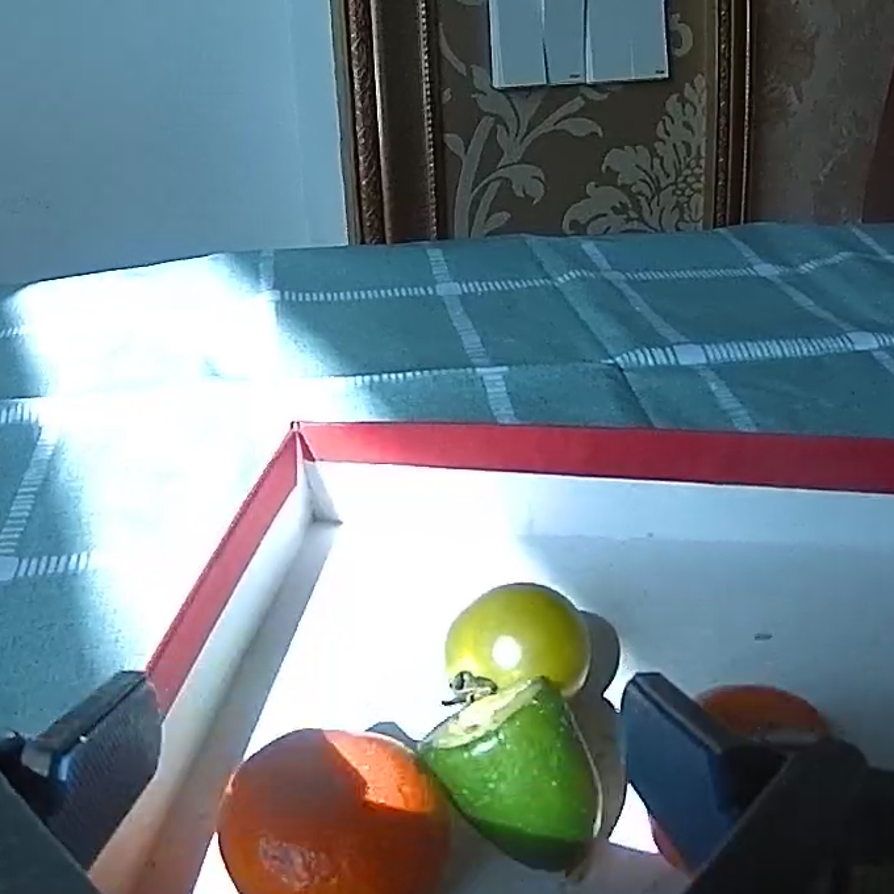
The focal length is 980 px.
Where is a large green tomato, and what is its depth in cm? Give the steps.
Location: (517, 635)
Edges: (448, 631), (588, 642)
Apparent size = √((588 − 448)² + (642 − 631)²) = 140 px
True size ≈ 3.2 cm
Depth = focal length × true size / apparent size = 980 × 3.2 / 140 = 22.4 cm
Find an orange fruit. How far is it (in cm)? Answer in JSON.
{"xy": [334, 824], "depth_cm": 16.9}
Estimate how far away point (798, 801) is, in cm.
8.3
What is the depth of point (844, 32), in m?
0.93
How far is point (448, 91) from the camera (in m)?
0.75
